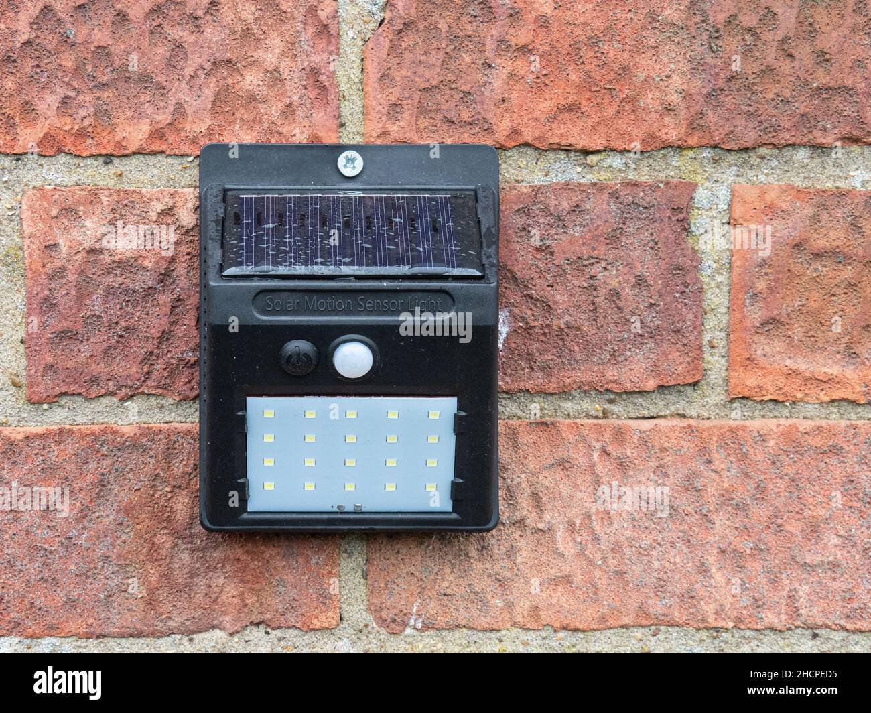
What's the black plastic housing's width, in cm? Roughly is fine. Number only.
9
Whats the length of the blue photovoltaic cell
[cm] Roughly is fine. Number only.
8
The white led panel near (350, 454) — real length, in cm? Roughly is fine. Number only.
6
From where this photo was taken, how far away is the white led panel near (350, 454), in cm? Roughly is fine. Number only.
33
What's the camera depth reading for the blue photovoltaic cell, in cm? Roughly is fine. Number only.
32
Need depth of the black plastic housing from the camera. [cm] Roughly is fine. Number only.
32
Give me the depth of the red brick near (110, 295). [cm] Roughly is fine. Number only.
34
